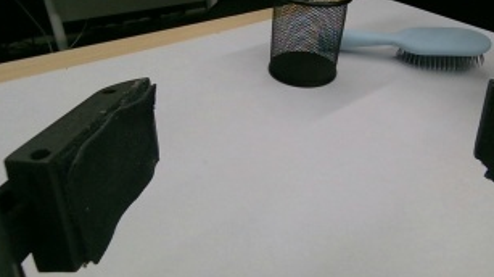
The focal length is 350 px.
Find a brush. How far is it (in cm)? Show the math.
Pixel: (438, 49)
Endpoints: (415, 28), (415, 65)
Apparent span = 65 - 28 = 37 px
Actual span ≈ 5.0 cm
Depth = focal length · actual span / apparent span = 350 · 5.0 / 37 = 47.3 cm
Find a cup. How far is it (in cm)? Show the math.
Pixel: (293, 65)
Endpoints: (273, 33), (342, 34)
Apparent span = √((342 - 273)² + (34 - 33)²) = 69 px
Actual span ≈ 7.5 cm
Depth = focal length · actual span / apparent span = 350 · 7.5 / 69 = 38.0 cm
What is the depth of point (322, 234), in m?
0.234
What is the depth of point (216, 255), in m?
0.216
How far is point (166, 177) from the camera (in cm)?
26.6
